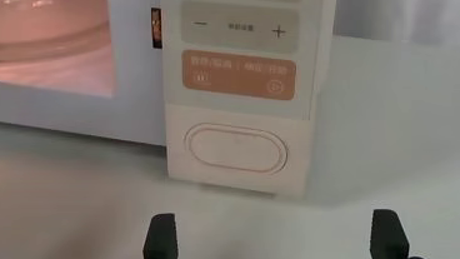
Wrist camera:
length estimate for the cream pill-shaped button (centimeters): 5.7
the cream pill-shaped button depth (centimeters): 27.5
